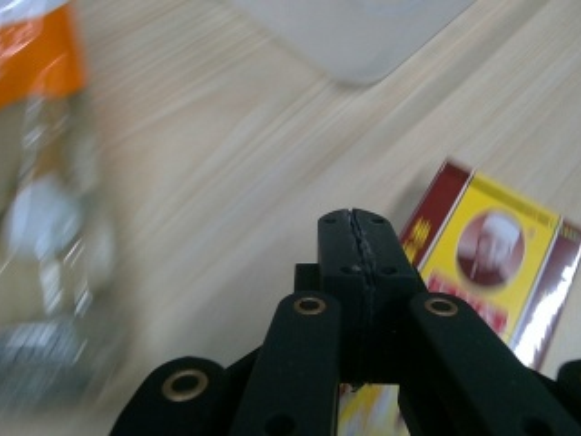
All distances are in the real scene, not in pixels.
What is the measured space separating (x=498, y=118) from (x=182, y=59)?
0.532 ft

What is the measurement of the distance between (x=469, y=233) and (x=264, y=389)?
0.411 ft

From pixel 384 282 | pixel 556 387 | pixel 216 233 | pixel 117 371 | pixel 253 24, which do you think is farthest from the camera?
pixel 253 24

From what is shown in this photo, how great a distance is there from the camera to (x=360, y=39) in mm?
209

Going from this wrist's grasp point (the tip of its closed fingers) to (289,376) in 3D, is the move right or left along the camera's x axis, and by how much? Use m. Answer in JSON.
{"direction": "left", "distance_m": 0.017}

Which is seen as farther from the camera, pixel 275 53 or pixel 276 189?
pixel 275 53

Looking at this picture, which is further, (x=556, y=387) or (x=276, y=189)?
(x=276, y=189)

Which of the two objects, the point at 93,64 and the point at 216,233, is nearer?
the point at 216,233

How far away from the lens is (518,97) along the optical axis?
0.637 ft

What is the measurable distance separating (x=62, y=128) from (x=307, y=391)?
0.469 feet

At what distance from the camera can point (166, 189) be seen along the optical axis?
17.4 cm

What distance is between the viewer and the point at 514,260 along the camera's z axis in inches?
5.84

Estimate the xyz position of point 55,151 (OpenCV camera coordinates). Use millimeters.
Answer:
(-85, -24, 148)

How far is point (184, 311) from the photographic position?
15.2 centimetres

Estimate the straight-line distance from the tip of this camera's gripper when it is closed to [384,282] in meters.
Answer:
0.035

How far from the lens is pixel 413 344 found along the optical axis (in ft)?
0.229

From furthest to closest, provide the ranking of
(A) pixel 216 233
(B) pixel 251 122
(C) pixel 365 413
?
1. (B) pixel 251 122
2. (A) pixel 216 233
3. (C) pixel 365 413

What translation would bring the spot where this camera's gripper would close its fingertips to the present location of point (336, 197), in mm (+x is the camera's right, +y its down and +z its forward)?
(3, -17, 59)

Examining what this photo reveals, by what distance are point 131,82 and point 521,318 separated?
0.203m

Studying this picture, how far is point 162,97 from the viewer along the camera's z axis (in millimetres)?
195

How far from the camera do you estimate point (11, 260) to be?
13.4cm

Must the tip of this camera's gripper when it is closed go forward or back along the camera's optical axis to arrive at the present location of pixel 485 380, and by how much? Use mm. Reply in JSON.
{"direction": "back", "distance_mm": 61}

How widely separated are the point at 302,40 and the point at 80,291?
0.158m

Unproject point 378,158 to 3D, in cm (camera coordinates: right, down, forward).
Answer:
(4.1, -2.7, 18.0)

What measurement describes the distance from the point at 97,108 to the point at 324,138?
10.9 centimetres

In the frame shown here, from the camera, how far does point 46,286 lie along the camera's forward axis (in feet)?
0.438

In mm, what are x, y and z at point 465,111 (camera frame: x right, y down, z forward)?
(87, -53, 190)
